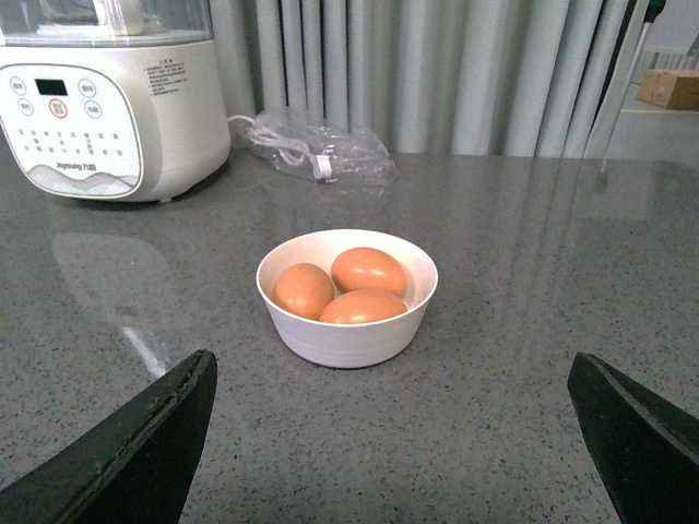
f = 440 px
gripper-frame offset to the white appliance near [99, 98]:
left 247 millimeters, then up 4 millimeters, then forward 357 millimeters
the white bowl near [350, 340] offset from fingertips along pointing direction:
117 millimeters
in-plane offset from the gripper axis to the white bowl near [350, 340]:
left 9 millimeters, then down 89 millimeters
